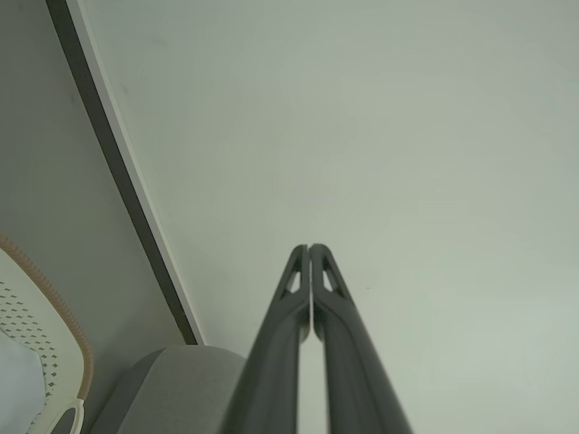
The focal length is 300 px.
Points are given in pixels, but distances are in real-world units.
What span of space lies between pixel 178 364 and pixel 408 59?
77.1 centimetres

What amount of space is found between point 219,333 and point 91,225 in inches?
20.29

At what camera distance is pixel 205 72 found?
0.58 m

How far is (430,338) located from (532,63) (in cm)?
74.5

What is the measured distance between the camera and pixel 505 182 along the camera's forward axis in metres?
0.61

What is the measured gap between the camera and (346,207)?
0.69 meters

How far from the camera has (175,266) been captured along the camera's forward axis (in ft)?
2.70

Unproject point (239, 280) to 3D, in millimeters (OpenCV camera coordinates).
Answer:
(-140, 180, 830)

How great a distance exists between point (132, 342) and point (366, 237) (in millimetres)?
645

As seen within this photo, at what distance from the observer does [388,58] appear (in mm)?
533

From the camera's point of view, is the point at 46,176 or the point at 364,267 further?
the point at 364,267

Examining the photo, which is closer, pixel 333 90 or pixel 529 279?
pixel 333 90

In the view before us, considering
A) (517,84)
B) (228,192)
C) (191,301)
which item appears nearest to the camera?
(517,84)

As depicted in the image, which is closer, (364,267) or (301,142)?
(301,142)

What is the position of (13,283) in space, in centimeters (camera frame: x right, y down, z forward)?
(-34.1, 8.2, 36.3)

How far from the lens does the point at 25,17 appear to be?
0.51 metres

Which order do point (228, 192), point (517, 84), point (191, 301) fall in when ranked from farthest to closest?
point (191, 301), point (228, 192), point (517, 84)

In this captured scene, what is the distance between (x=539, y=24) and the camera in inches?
18.63

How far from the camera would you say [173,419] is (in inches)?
20.96

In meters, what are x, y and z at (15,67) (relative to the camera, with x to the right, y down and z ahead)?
(-0.449, -0.247, 0.491)

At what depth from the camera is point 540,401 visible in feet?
3.16

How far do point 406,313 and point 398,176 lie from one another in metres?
0.43

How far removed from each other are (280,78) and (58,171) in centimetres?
45.5
